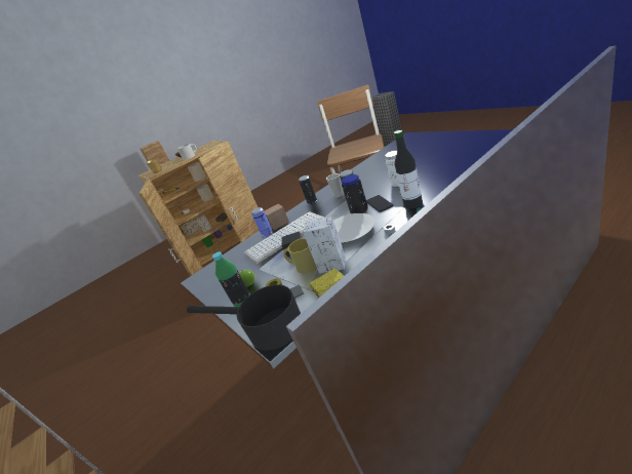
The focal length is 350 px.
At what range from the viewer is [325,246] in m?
1.139

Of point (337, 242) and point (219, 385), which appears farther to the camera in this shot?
point (219, 385)

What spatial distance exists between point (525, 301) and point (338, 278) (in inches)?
26.87

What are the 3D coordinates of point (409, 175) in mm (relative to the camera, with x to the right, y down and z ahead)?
(353, -229, 1308)

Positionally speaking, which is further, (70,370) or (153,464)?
(70,370)

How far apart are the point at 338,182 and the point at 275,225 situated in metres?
0.359

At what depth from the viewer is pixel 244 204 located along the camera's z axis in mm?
2571

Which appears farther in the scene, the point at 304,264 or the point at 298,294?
the point at 304,264

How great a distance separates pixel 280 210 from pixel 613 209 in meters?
1.815

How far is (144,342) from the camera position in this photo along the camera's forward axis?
2.267 m

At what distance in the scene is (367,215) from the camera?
1.397 m

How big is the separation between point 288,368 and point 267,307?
2.391ft

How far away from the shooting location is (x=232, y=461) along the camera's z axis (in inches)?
55.01

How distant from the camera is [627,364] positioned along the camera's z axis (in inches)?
48.14

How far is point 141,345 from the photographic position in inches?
88.58

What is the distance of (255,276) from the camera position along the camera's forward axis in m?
1.325

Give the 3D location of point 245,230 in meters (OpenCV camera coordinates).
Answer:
(-0.517, -0.049, 2.583)
